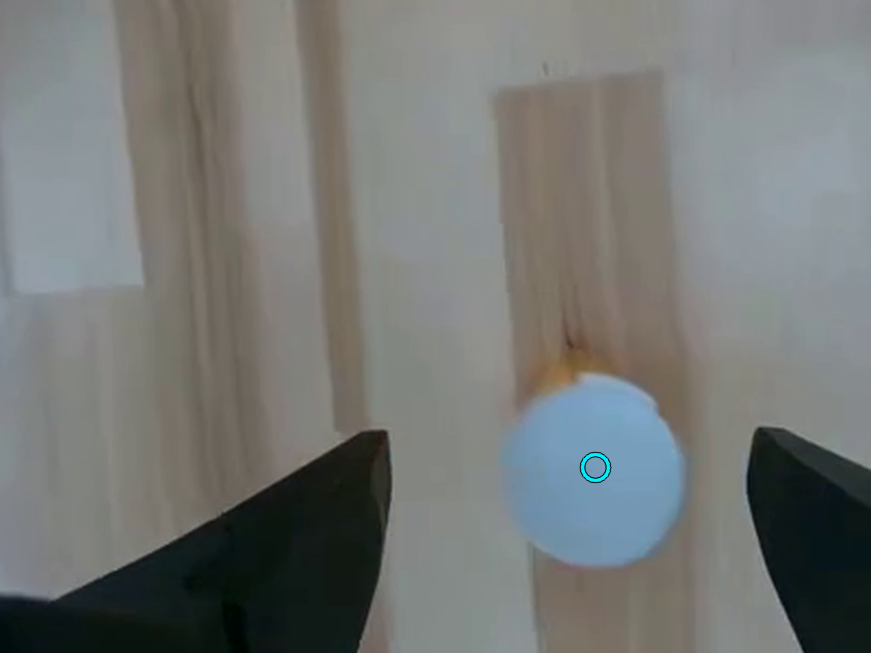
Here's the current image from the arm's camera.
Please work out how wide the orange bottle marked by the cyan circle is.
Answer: approx. 26 mm
